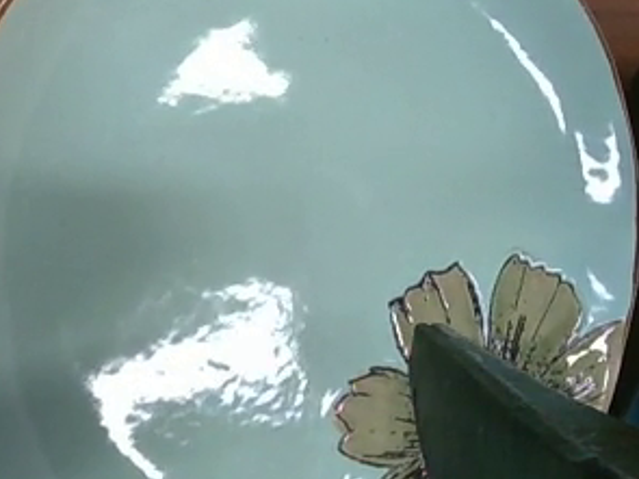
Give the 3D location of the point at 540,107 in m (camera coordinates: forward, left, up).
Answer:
(0.239, -0.060, 0.037)

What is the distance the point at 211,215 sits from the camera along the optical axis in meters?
0.196

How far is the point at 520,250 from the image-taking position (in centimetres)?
24.5

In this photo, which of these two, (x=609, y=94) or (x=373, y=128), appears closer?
(x=373, y=128)

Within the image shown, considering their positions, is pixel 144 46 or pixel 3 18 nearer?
pixel 3 18

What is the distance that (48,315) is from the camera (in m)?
0.168

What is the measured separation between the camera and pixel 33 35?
0.503 feet

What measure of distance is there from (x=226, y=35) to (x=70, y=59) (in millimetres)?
42

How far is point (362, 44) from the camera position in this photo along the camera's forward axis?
21.3cm

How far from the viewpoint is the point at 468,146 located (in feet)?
0.770

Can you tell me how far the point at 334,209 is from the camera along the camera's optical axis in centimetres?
21.8

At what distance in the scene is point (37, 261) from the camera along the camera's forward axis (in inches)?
6.47

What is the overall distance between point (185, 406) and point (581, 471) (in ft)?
0.397

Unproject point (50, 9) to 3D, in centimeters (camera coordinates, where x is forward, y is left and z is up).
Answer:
(15.5, 5.1, 4.4)

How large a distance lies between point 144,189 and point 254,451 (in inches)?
2.73

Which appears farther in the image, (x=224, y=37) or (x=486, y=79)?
(x=486, y=79)

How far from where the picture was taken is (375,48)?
0.707ft

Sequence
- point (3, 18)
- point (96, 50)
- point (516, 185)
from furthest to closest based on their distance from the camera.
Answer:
point (516, 185)
point (96, 50)
point (3, 18)

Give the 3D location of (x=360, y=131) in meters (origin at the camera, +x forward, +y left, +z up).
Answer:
(0.219, -0.010, 0.028)

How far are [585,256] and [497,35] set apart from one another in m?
0.069

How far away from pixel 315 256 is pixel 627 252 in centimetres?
9.6

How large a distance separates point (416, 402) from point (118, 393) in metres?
0.070

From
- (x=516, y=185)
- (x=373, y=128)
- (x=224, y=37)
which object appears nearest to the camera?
(x=224, y=37)
